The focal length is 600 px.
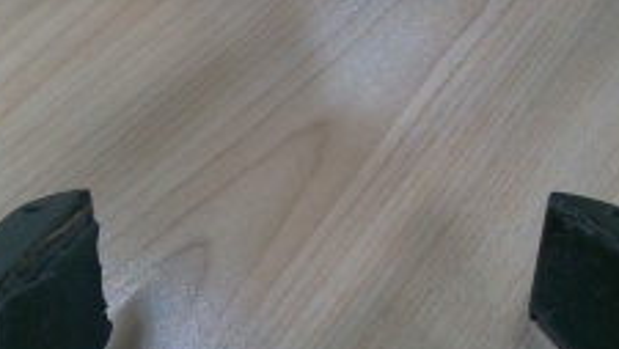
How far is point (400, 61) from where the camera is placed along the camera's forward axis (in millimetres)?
153

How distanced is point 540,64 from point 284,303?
0.09 metres

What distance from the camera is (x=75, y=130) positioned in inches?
5.28

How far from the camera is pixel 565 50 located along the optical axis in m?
0.16

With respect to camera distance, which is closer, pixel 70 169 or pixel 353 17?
pixel 70 169

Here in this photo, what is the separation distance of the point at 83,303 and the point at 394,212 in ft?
0.23

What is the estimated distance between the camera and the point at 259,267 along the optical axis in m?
0.12

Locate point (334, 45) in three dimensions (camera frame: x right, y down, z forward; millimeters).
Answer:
(6, -32, 154)

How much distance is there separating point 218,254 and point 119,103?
0.147 ft

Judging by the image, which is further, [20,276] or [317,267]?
[317,267]

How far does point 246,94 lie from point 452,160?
0.166 ft

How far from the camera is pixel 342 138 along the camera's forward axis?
14.0cm

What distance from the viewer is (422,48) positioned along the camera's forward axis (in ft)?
0.51

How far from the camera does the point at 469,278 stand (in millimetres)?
126

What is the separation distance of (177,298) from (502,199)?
7.5 centimetres

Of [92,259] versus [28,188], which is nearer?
[92,259]

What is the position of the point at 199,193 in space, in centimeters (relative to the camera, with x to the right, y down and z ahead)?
(-2.4, 0.4, 12.9)

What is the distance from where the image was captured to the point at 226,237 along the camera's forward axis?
125 mm

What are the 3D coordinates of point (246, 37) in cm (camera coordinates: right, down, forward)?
(-1.6, -3.4, 15.2)

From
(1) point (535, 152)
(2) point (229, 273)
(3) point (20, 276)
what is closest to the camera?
(3) point (20, 276)

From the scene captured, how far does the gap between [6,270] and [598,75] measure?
0.14 meters

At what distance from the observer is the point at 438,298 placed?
0.12 meters

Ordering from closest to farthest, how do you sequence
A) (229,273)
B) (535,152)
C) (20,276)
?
(20,276), (229,273), (535,152)
